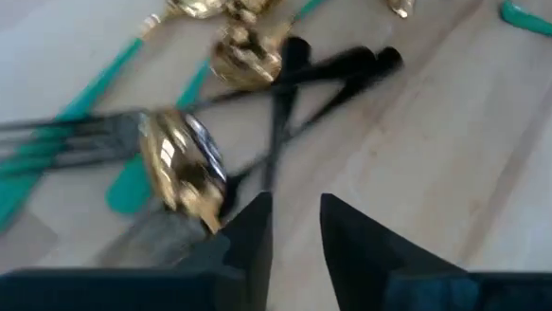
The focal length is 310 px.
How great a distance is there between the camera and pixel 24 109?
13.5 centimetres

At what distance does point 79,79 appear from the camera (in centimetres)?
14.5

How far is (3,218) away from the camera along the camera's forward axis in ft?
0.416

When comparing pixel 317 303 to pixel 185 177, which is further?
pixel 317 303

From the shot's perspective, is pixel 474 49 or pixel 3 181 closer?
pixel 3 181

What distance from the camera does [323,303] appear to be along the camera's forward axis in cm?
16.8

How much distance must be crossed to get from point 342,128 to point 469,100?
0.112 meters

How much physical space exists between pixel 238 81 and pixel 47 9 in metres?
0.097

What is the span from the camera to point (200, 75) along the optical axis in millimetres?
164

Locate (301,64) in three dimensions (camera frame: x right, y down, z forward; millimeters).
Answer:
(15, -55, 184)

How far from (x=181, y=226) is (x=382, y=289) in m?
0.111

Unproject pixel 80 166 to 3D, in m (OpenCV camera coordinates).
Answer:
(-0.089, 0.005, 0.138)

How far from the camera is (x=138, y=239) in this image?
0.468 feet

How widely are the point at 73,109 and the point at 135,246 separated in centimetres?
7.0

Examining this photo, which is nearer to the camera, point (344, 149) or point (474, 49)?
point (344, 149)

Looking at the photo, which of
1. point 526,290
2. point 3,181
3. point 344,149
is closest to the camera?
point 526,290

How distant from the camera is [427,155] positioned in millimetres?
208

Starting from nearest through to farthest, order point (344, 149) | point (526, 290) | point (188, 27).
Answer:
point (526, 290) → point (188, 27) → point (344, 149)

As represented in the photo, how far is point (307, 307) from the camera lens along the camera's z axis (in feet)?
0.541

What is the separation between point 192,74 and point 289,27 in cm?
6.8

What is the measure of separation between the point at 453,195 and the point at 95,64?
0.229 meters

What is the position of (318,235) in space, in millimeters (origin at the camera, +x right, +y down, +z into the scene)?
(24, 45, 174)

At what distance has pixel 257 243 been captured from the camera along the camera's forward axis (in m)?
0.069
